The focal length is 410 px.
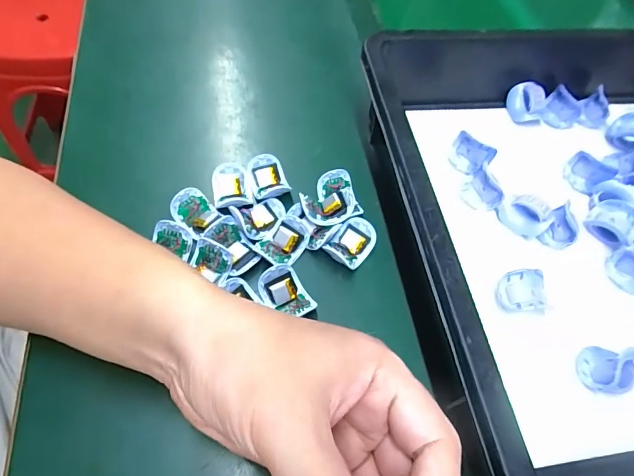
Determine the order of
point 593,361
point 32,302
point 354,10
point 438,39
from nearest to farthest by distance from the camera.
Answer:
point 32,302, point 593,361, point 438,39, point 354,10

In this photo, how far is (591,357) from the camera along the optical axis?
0.291 meters

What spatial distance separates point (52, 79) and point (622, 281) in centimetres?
101.5

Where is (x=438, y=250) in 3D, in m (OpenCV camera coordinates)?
(0.072, 0.008, 0.247)

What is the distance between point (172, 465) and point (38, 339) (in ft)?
0.373

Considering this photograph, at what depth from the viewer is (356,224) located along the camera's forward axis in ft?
1.076

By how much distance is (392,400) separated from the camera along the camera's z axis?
0.572 feet

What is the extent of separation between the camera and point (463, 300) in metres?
0.232

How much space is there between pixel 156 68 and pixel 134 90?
43 mm

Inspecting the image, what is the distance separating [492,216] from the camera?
352mm

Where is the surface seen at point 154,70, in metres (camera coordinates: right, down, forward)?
(-0.169, -0.174, 0.430)

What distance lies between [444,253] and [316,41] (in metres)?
0.358

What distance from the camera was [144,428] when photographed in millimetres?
261

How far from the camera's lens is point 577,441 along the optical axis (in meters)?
0.268

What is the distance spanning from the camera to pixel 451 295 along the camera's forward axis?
0.761 feet

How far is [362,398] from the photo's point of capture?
0.580ft

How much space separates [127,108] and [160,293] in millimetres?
265

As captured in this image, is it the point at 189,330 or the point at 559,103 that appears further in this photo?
the point at 559,103

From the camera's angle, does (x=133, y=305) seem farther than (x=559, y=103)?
No

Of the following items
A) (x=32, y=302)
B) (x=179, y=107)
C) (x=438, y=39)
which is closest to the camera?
(x=32, y=302)

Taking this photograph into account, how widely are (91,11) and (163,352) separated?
433 mm

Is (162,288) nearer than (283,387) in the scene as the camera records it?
No

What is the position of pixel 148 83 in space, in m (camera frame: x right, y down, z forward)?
(-0.169, -0.156, 0.416)
